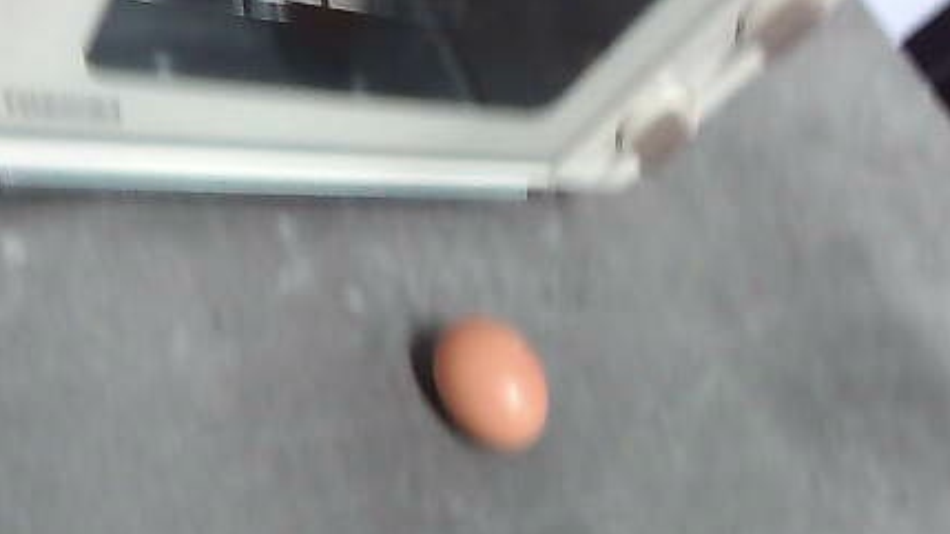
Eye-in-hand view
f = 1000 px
[INFO] the egg - width: 5.0 centimeters
[INFO] the toaster oven depth estimate: 36.2 centimeters
